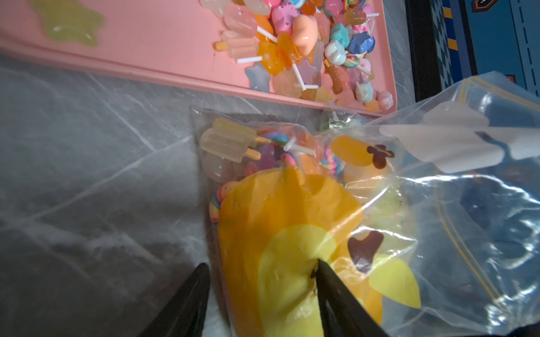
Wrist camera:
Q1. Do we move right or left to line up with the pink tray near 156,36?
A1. left

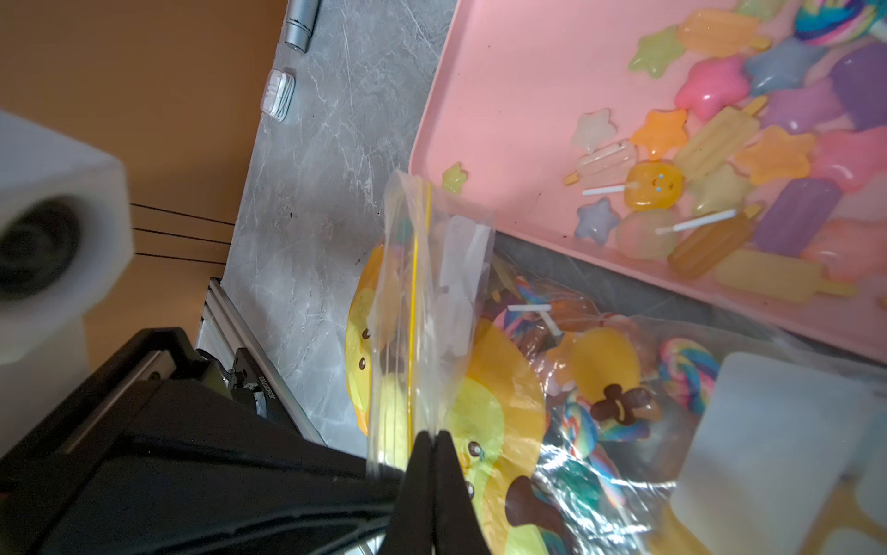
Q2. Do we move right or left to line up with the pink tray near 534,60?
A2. right

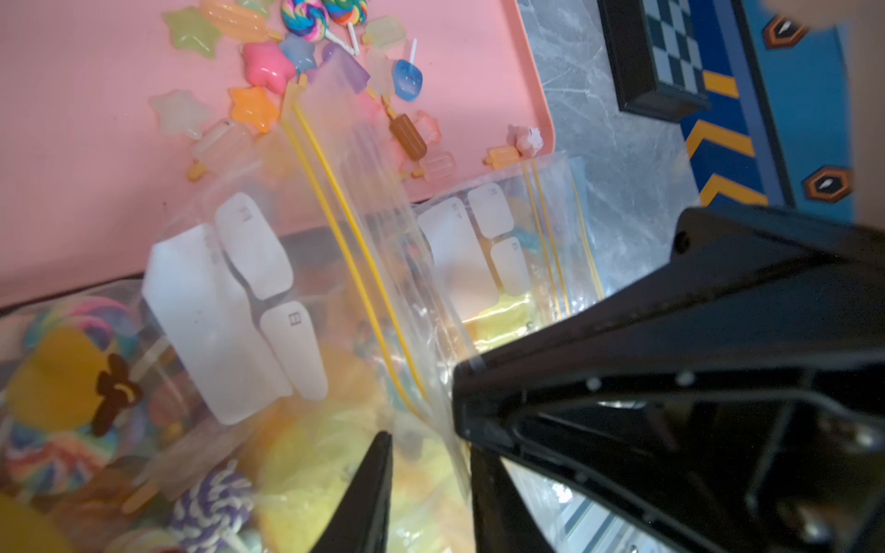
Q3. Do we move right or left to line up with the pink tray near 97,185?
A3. left

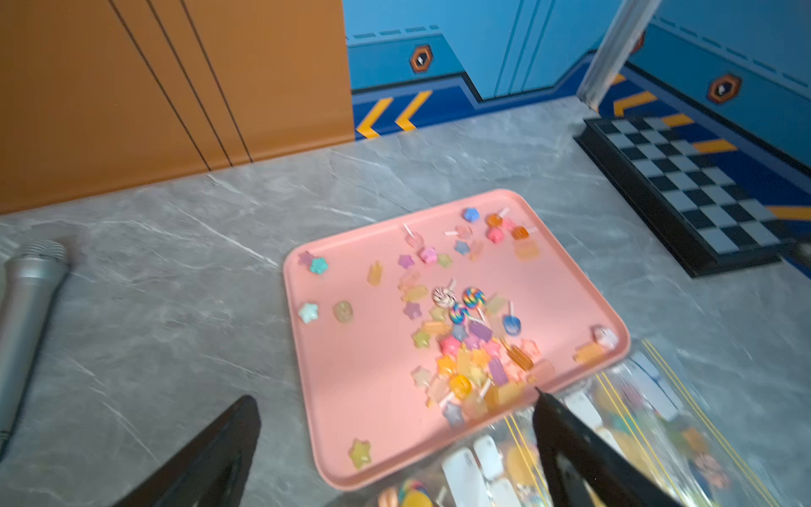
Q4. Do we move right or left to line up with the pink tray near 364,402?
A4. left

